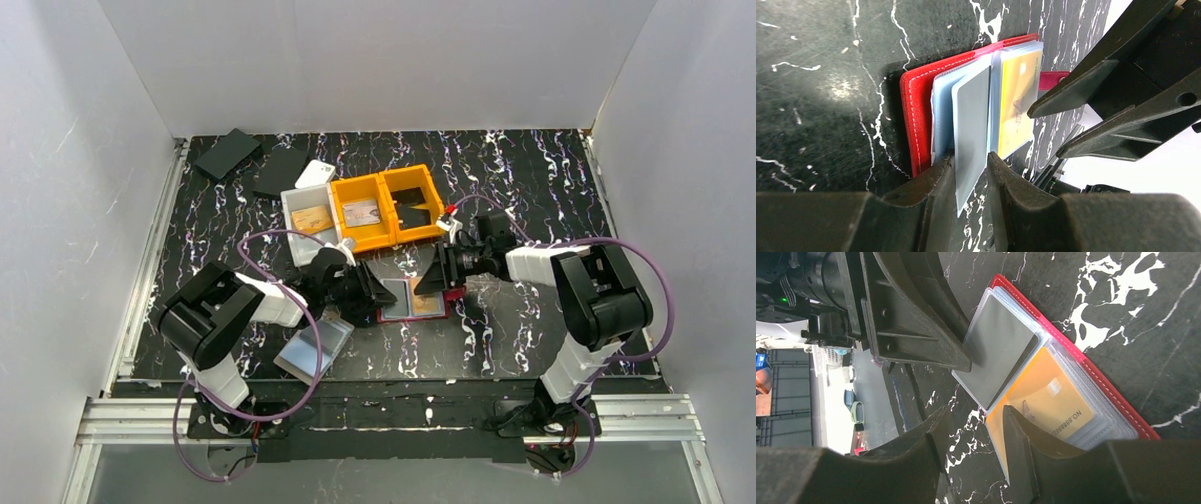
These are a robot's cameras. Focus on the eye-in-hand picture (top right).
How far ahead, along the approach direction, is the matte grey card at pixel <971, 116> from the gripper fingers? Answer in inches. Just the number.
0.6
